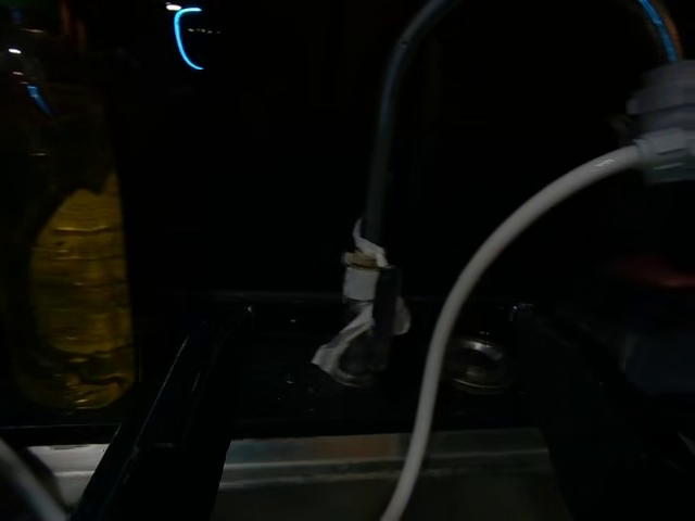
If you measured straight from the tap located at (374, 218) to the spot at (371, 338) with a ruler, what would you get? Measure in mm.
roughly 81 millimetres
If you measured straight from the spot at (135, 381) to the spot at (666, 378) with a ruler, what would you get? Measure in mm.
roughly 417 millimetres
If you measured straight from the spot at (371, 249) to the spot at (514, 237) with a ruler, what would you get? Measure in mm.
roughly 101 millimetres
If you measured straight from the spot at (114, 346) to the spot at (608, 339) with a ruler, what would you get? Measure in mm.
roughly 373 millimetres
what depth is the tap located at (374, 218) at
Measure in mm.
Maybe 301 millimetres.
